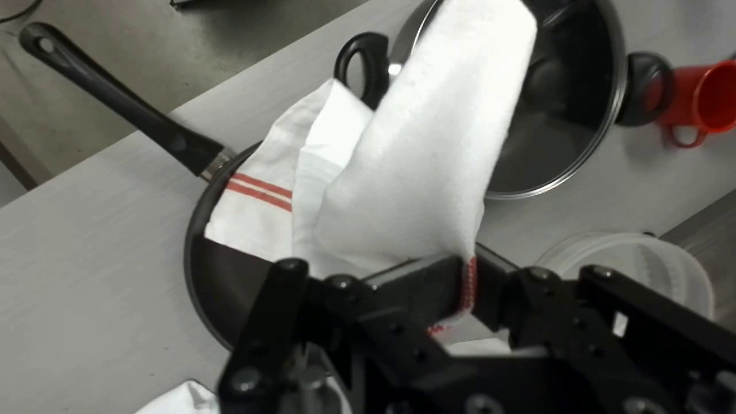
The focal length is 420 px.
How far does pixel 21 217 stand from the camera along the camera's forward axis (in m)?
0.460

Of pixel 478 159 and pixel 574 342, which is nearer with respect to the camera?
pixel 574 342

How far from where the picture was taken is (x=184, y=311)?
525 millimetres

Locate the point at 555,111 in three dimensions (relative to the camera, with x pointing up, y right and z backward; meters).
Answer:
(0.122, 0.235, -0.532)

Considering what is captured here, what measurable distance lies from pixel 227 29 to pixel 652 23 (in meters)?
1.102

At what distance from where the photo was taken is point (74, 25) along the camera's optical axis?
1180mm

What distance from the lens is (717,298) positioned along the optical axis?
69.8 centimetres

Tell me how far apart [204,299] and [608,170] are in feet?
1.856

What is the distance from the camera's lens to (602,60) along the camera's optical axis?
0.465 meters

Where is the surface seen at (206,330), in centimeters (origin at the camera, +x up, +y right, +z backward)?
(-15.7, -20.7, -53.7)

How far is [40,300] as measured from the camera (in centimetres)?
48.3

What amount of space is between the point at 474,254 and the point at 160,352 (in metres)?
0.515

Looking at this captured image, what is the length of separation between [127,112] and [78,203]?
0.153 m

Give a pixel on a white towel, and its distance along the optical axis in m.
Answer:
(426, 160), 0.150 m

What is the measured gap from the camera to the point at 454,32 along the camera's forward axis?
0.471ft

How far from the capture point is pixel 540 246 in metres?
0.612

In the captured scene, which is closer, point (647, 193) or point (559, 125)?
point (559, 125)

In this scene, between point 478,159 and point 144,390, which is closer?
point 478,159
